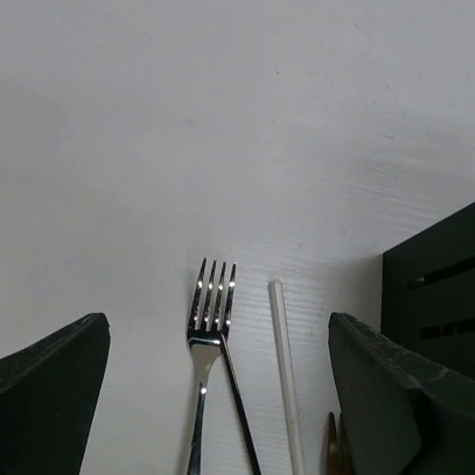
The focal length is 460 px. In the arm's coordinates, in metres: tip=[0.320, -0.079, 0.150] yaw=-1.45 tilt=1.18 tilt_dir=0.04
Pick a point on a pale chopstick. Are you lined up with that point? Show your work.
Pale chopstick: at (287, 384)
Spot straight below the gripper: (184, 362)
Error right in the image ≈ 0.064 m
Error up in the image ≈ -0.014 m
Image right, in the arm's axes = (cos(yaw), sin(yaw)) = (cos(-1.45), sin(-1.45)) = (0.121, -0.993)
Image up, in the arm's axes = (-sin(yaw), cos(yaw)) = (0.993, 0.121)
Move = error right × image right + error up × image up = 0.064 × (0.121, -0.993) + (-0.014) × (0.993, 0.121) = (-0.006, -0.065) m
Goal = tip + move = (0.320, -0.079) + (-0.006, -0.065) = (0.314, -0.144) m
Distance to move = √((-0.006)² + (-0.065)²) = 0.065 m
Lined up (within 0.02 m)? 0.065 ≥ 0.02, so no
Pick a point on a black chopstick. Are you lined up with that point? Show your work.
Black chopstick: at (248, 444)
Spot straight below the gripper: (184, 362)
Error right in the image ≈ 0.038 m
Error up in the image ≈ -0.049 m
Image right, in the arm's axes = (cos(yaw), sin(yaw)) = (cos(-1.45), sin(-1.45)) = (0.121, -0.993)
Image up, in the arm's axes = (-sin(yaw), cos(yaw)) = (0.993, 0.121)
Move = error right × image right + error up × image up = 0.038 × (0.121, -0.993) + (-0.049) × (0.993, 0.121) = (-0.044, -0.044) m
Goal = tip + move = (0.320, -0.079) + (-0.044, -0.044) = (0.276, -0.123) m
Distance to move = √((-0.044)² + (-0.044)²) = 0.062 m
Lined up (within 0.02 m)? 0.062 ≥ 0.02, so no
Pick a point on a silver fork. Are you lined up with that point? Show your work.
Silver fork: at (211, 297)
Spot straight below the gripper: (184, 362)
Error right in the image ≈ 0.016 m
Error up in the image ≈ 0.040 m
Image right, in the arm's axes = (cos(yaw), sin(yaw)) = (cos(-1.45), sin(-1.45)) = (0.121, -0.993)
Image up, in the arm's axes = (-sin(yaw), cos(yaw)) = (0.993, 0.121)
Move = error right × image right + error up × image up = 0.016 × (0.121, -0.993) + 0.040 × (0.993, 0.121) = (0.042, -0.011) m
Goal = tip + move = (0.320, -0.079) + (0.042, -0.011) = (0.362, -0.090) m
Distance to move = √(0.042² + (-0.011)²) = 0.043 m
Lined up (within 0.02 m)? 0.043 ≥ 0.02, so no
